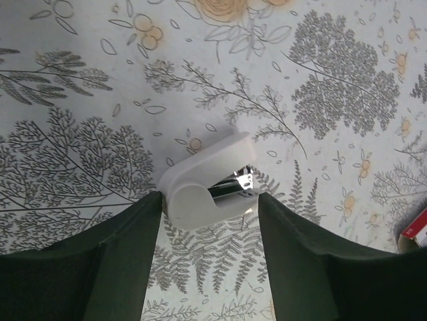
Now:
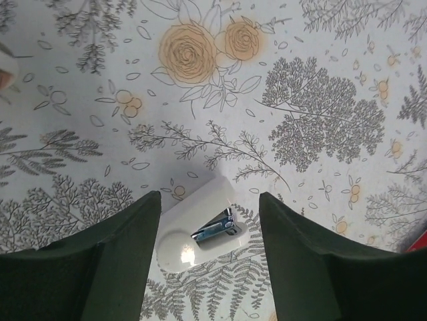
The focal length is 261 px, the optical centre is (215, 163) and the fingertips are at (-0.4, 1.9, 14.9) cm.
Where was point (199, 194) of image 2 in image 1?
[218, 149]
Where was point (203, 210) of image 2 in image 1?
[219, 166]
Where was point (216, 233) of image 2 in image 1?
[230, 193]
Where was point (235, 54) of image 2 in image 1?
out of view
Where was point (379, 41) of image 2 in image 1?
[404, 11]
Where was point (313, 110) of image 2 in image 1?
[336, 74]
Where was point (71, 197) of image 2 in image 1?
[71, 137]
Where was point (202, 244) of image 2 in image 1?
[217, 200]
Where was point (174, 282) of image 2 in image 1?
[180, 249]
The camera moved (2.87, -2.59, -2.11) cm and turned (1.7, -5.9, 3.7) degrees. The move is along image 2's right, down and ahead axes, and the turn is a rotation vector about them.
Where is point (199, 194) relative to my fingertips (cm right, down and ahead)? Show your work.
In image 1: (218, 149)
Lens distortion: small
Without the rotation = (218, 149) rotated by (-1.7, 5.9, -3.7) degrees = (244, 156)
Disparity in x = 244 - 199 = 45 px
Pixels from centre = 244 - 215 = 29 px
Depth = (focal length × move right - pixels from centre × move ahead) / disparity = (261 × 2.87 - 29 × (-2.11)) / 45 = (749.07 - (-61.19)) / 45 = 810.26 / 45 = 18.0 cm
Right of the camera = (x - centre x) × depth / focal length = (199 - 215) × 18.0 / 261 = -1.1 cm
Down from the camera = (y - centre y) × depth / focal length = (194 - 163) × 18.0 / 261 = 2.1 cm
Offset = (right, down, depth) - fingertips = (-1.1, 2.1, 18.0) - (-0.4, 1.9, 14.9) = (-0.7, 0.2, 3.1) cm
Between the fingers? no
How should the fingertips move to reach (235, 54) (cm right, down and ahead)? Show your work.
In image 1: out of view, so can't triangulate
Estimated depth ≈ 18.3 cm
Right of the camera = (x - centre x) × depth / focal length = (235 - 215) × 18.3 / 261 = 1.4 cm
Down from the camera = (y - centre y) × depth / focal length = (54 - 163) × 18.3 / 261 = -7.6 cm
Offset = (right, down, depth) - fingertips = (1.4, -7.6, 18.3) - (-0.4, 1.9, 14.9) = (1.8, -9.5, 3.4) cm
Between the fingers? no
